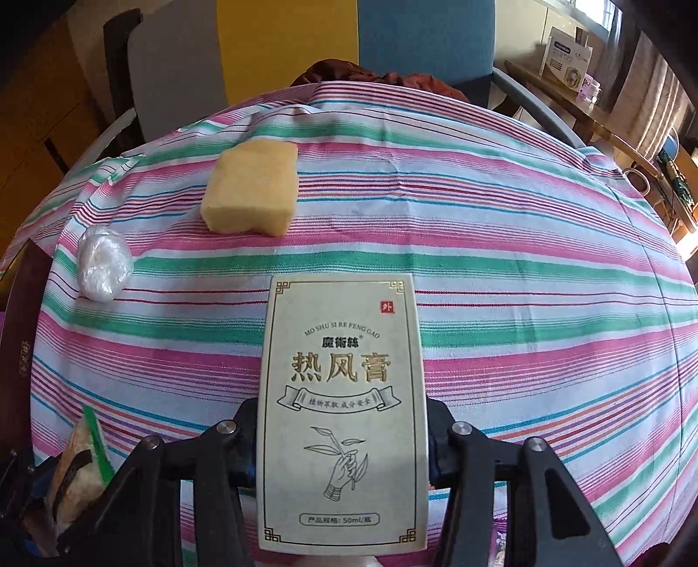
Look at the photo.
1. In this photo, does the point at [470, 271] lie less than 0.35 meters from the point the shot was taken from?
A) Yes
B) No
A)
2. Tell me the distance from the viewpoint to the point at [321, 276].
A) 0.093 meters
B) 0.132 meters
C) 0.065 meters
A)
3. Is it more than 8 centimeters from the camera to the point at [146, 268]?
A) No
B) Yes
B)
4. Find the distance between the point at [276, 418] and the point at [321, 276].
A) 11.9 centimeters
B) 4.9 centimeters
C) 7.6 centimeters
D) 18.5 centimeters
B)
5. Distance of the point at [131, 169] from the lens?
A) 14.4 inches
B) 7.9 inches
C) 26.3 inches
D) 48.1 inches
B)
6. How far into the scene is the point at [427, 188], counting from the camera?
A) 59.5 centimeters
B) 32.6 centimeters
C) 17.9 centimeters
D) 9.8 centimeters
C)
